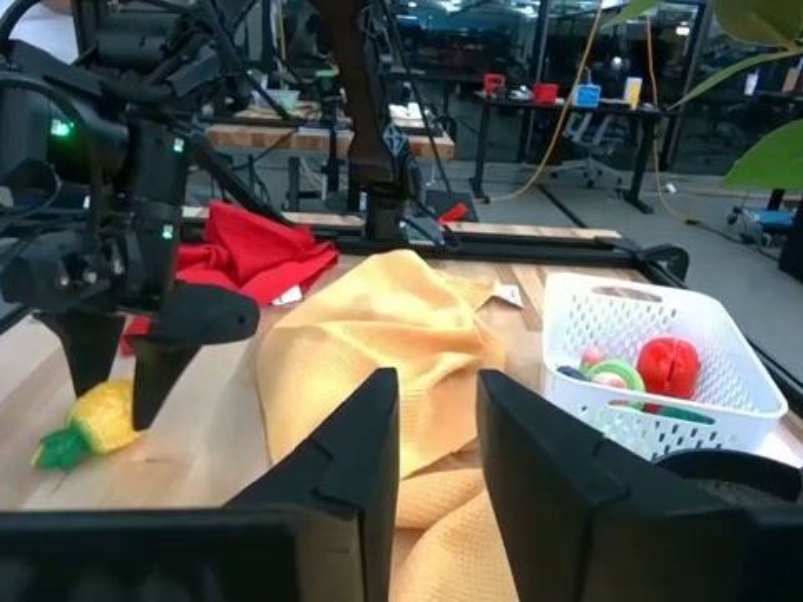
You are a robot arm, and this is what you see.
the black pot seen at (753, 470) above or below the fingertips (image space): below
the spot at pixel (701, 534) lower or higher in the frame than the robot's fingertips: lower
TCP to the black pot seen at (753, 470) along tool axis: 5 inches
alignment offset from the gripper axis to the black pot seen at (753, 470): 6 inches to the right, 5 inches down
